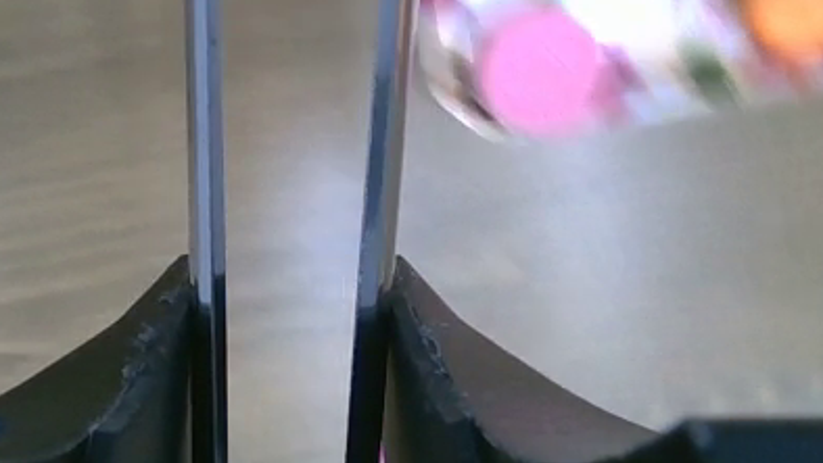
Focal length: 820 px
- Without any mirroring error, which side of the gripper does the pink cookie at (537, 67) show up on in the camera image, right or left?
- right
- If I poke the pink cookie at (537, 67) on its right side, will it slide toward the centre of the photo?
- yes
